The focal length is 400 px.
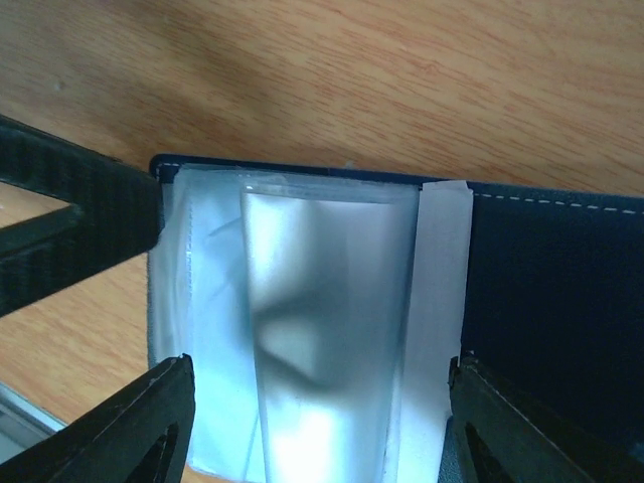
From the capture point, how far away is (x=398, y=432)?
0.365 feet

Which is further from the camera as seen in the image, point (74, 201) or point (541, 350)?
point (541, 350)

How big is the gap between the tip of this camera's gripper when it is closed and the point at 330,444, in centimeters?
2.9

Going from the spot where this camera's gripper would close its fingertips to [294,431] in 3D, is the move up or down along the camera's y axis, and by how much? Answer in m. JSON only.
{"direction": "down", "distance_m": 0.022}

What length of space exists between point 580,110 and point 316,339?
3.50 inches

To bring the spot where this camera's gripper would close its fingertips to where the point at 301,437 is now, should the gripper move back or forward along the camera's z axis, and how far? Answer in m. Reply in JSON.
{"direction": "forward", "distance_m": 0.018}

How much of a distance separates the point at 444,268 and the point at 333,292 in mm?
29

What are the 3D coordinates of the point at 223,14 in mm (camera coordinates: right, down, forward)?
(-28, -66, 116)

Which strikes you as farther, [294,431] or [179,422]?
[294,431]

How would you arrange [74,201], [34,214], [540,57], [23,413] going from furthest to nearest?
[23,413] → [34,214] → [540,57] → [74,201]

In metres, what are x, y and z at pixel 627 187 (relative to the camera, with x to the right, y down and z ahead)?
(0.077, -0.013, 0.098)

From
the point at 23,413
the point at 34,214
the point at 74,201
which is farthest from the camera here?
the point at 23,413

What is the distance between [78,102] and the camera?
0.13 m

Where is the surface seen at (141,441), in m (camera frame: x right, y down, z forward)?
(-0.032, 0.037, 0.071)

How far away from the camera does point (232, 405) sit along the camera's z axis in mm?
126

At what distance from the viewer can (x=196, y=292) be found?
4.84 inches

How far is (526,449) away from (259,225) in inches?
2.94

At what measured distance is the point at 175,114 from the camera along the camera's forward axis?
12.5 centimetres

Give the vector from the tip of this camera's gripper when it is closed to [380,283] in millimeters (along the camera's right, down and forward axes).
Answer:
(15, -22, 6)

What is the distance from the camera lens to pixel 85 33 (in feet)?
0.42

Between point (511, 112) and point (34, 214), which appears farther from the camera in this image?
point (34, 214)

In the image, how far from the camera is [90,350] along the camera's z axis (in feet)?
0.49

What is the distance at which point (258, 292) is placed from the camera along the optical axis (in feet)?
0.36

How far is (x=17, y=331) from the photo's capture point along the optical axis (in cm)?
15.9

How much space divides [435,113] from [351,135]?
0.02 meters

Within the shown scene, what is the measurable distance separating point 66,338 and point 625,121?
195 mm

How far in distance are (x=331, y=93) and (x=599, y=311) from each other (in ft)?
0.30
